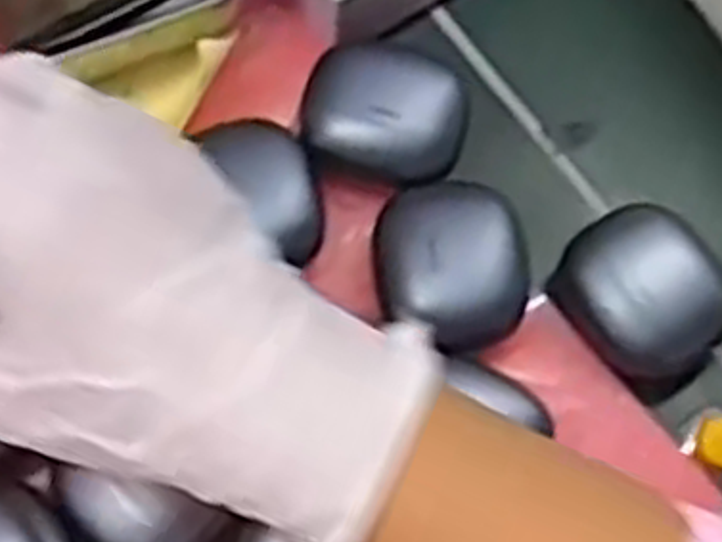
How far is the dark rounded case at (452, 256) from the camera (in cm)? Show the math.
Opposite edges: (452, 179), (452, 355)
Actual size ≈ 5.9 cm
Size in the image = 355 - 179 = 176 px
Focal length ≈ 1340 px
Distance = focal length × actual size / size in the image = 1340 × 5.9 / 176 = 44.9 cm
